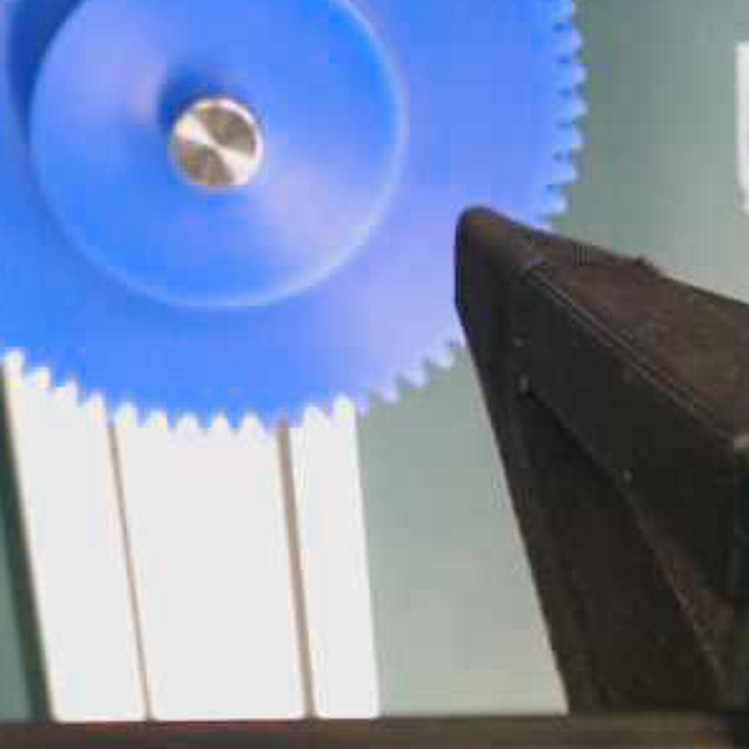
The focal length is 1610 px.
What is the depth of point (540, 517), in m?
0.14
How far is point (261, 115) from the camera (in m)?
0.16
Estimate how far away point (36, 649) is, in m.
0.34
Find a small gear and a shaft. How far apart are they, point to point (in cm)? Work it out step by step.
Small gear: at (223, 82), depth ≈ 16.1 cm
Shaft: at (213, 142), depth ≈ 16.1 cm
Difference in the image plane ≈ 0.6 cm
Depth difference = 16.1 − 16.1 = 0.0 cm
Total distance = √(difference in the image plane² + depth difference²) = √(0.6² + 0.0²) = 0.6 cm
